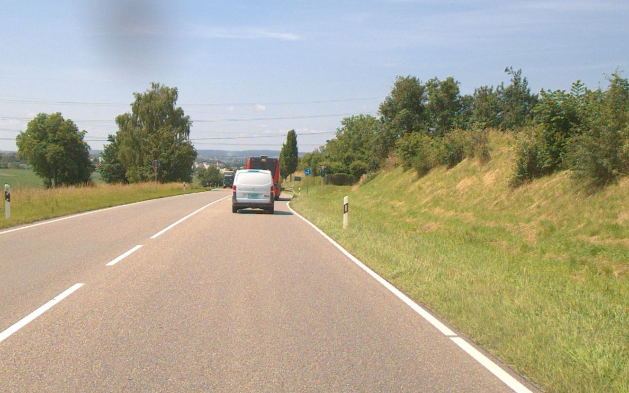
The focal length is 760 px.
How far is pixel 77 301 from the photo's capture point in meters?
9.06

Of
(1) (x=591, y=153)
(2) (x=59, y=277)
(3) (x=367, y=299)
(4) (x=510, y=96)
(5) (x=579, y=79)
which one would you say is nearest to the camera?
(3) (x=367, y=299)

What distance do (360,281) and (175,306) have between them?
3470mm

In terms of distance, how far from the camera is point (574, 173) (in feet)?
64.7

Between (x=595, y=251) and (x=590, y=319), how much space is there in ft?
26.7

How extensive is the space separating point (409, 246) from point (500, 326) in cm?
733

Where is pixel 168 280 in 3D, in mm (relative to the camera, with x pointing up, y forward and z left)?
(-1169, 11136, 2137)

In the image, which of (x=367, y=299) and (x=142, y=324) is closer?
(x=142, y=324)

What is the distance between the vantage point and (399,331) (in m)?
7.88

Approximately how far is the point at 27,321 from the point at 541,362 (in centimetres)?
505

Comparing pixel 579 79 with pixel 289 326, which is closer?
pixel 289 326

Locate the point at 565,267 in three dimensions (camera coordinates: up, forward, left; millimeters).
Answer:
(-1210, 14103, -4507)

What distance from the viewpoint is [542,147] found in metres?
24.8

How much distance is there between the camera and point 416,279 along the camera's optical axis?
1112 centimetres

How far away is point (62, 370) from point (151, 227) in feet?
55.2

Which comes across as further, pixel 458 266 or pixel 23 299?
pixel 458 266

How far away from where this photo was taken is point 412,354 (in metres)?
6.80

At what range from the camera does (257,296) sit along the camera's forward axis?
32.3 feet

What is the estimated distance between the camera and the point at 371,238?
58.0 ft

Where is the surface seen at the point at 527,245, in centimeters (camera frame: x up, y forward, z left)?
(-109, 1826, -497)

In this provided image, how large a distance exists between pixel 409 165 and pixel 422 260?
35.6m

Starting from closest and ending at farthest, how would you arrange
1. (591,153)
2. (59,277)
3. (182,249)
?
(59,277) → (182,249) → (591,153)

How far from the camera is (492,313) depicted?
8057mm
